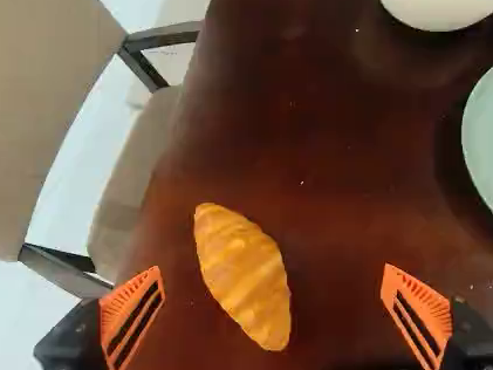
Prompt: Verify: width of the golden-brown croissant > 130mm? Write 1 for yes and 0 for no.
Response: 0

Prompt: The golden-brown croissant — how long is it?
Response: 121mm

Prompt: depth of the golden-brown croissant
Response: 223mm

